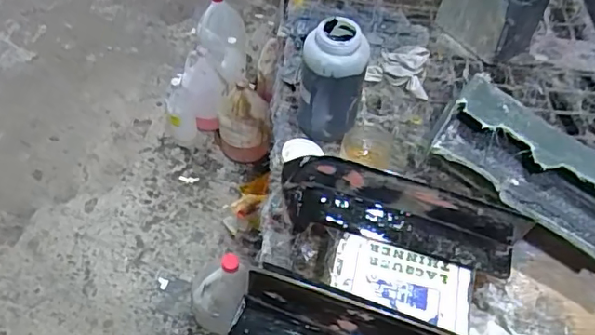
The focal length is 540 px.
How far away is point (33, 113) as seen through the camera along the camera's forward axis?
1776mm

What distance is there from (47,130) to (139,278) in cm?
61.6

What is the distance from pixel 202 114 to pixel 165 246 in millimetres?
452

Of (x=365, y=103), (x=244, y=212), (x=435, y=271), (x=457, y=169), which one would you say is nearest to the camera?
(x=435, y=271)

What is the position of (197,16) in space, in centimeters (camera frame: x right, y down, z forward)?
(-38.7, -58.4, 210.5)

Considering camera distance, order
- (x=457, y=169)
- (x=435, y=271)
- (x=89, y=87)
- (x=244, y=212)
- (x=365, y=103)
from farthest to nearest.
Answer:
(x=89, y=87) → (x=244, y=212) → (x=365, y=103) → (x=457, y=169) → (x=435, y=271)

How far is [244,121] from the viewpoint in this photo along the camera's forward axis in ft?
5.187

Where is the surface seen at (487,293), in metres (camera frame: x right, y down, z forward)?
(0.250, 0.166, 0.716)

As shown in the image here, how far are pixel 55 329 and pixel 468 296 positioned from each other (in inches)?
44.29

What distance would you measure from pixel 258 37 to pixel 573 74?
142.8 cm

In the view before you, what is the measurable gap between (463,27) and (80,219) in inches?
44.83

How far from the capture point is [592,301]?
2.334 feet

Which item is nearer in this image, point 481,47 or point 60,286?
point 481,47

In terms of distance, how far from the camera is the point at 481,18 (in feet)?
3.124

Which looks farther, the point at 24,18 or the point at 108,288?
the point at 24,18

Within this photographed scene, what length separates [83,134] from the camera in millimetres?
1711

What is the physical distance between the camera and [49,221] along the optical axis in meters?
1.531

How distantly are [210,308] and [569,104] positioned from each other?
2.929 ft

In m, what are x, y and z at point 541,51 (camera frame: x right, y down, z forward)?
(0.468, -0.222, 1.045)

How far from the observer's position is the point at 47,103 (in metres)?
1.810

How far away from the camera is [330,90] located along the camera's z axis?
75.4 centimetres

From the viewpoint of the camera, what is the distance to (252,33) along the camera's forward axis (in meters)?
2.229

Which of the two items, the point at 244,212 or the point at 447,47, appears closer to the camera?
the point at 447,47
